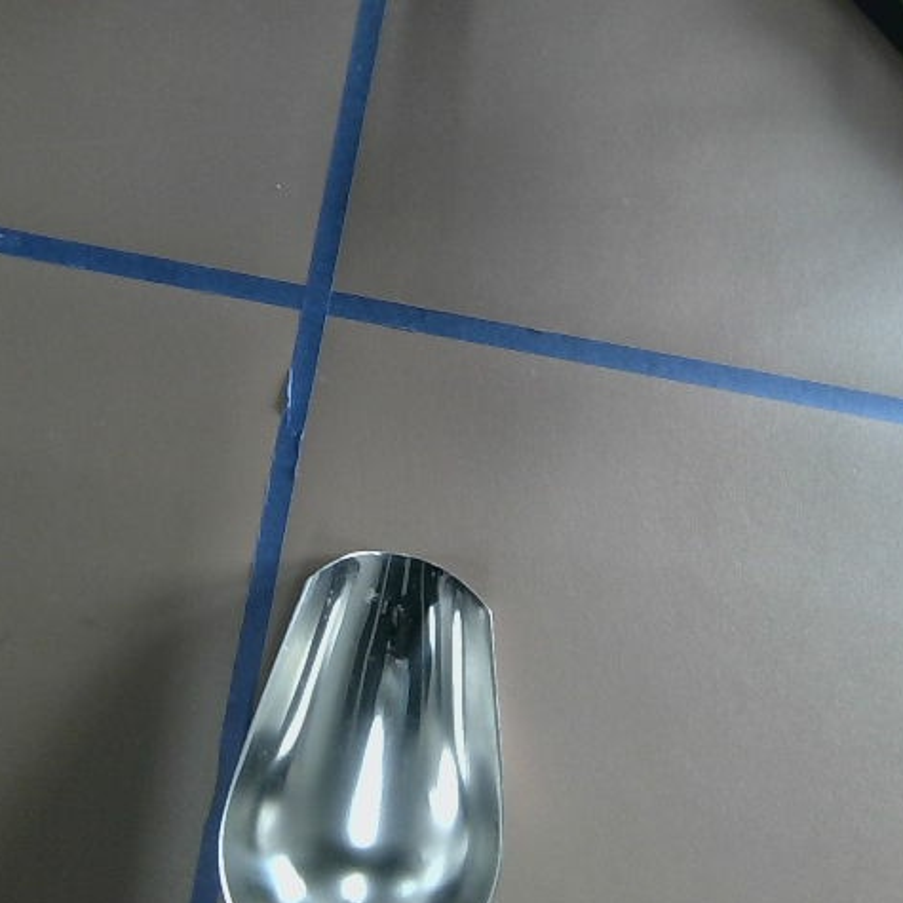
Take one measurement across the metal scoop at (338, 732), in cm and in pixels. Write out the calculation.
Real size: about 9.2 cm
Edge pixels: (249, 732), (497, 732)
Apparent size = 497 - 249 = 248 px
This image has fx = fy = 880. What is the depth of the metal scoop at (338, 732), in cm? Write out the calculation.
Distance = focal length * real size / apparent size = 880 * 9.2 / 248 = 32.6 cm
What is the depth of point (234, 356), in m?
0.345
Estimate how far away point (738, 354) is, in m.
0.360
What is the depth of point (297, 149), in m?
0.349
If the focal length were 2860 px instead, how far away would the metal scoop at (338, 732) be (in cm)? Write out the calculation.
Distance = focal length * real size / apparent size = 2860 * 9.2 / 248 = 106.1 cm
